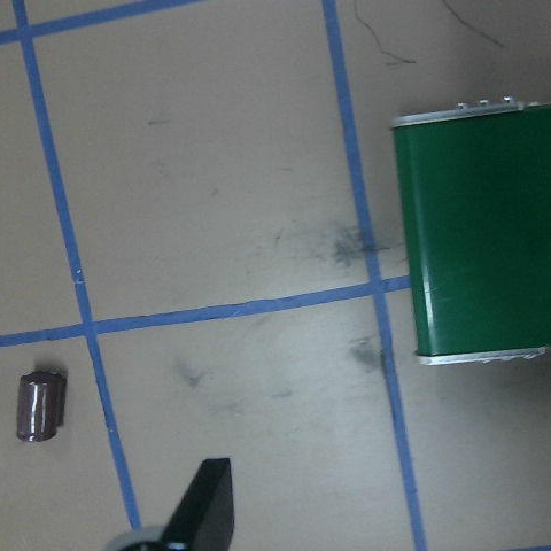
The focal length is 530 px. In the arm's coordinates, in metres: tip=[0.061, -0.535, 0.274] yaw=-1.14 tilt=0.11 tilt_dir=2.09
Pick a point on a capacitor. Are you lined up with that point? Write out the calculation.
Capacitor: pixel (40, 406)
Where the gripper would land: (402, 311)
Offset right in the picture ≈ -0.292 m
Offset up in the picture ≈ -0.076 m
Picture right, in the arm's axes = (cos(yaw), sin(yaw)) = (cos(-1.14), sin(-1.14)) = (0.418, -0.909)
Picture up, in the arm's axes = (-sin(yaw), cos(yaw)) = (0.909, 0.418)
Move = offset right * picture right + offset up * picture up = -0.292 * (0.418, -0.909) + (-0.076) * (0.909, 0.418) = (-0.191, 0.234) m
New position = tip + move = (0.061, -0.535) + (-0.191, 0.234) = (-0.130, -0.301) m
Distance to move = sqrt((-0.191)^2 + 0.234^2) = 0.302 m
Lined up (within 0.02 m)? 0.302 >= 0.02, so no
